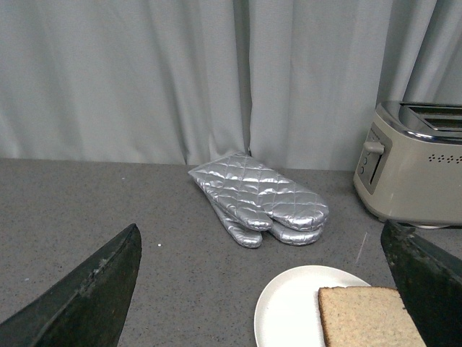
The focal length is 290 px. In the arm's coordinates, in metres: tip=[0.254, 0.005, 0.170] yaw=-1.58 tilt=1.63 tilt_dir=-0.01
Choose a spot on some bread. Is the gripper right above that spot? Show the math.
Bread: at (359, 316)
Going straight down, the gripper lands: below the picture
Error right in the picture ≈ 0.160 m
Error up in the picture ≈ 0.160 m
Picture right, in the arm's axes = (cos(yaw), sin(yaw)) = (cos(-1.58), sin(-1.58)) = (-0.009, -1.000)
Picture up, in the arm's axes = (-sin(yaw), cos(yaw)) = (1.000, -0.009)
Move = error right · picture right + error up · picture up = 0.160 · (-0.009, -1.000) + 0.160 · (1.000, -0.009) = (0.159, -0.161) m
New position = tip + move = (0.254, 0.005) + (0.159, -0.161) = (0.413, -0.156) m
Distance to move = √(0.159² + (-0.161)²) = 0.226 m
Lined up (within 0.02 m)? 0.226 ≥ 0.02, so no
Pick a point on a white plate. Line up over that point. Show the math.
White plate: at (287, 322)
Going straight down, the gripper lands: below the picture
Error right in the picture ≈ 0.071 m
Error up in the picture ≈ 0.163 m
Picture right, in the arm's axes = (cos(yaw), sin(yaw)) = (cos(-1.58), sin(-1.58)) = (-0.009, -1.000)
Picture up, in the arm's axes = (-sin(yaw), cos(yaw)) = (1.000, -0.009)
Move = error right · picture right + error up · picture up = 0.071 · (-0.009, -1.000) + 0.163 · (1.000, -0.009) = (0.162, -0.072) m
New position = tip + move = (0.254, 0.005) + (0.162, -0.072) = (0.416, -0.067) m
Distance to move = √(0.162² + (-0.072)²) = 0.177 m
Lined up before moving (within 0.02 m)? 0.177 ≥ 0.02, so no
